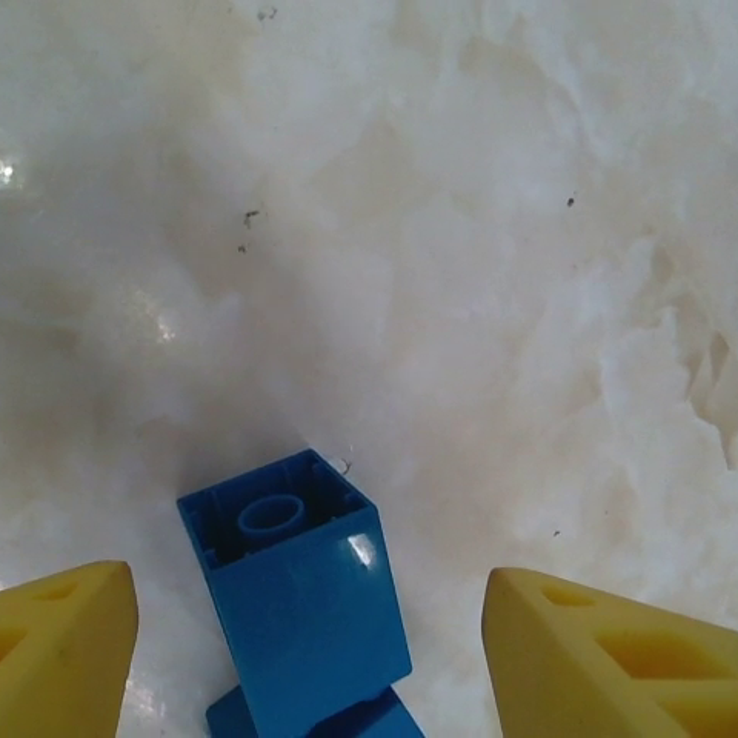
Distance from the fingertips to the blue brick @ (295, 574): 0.9 cm.
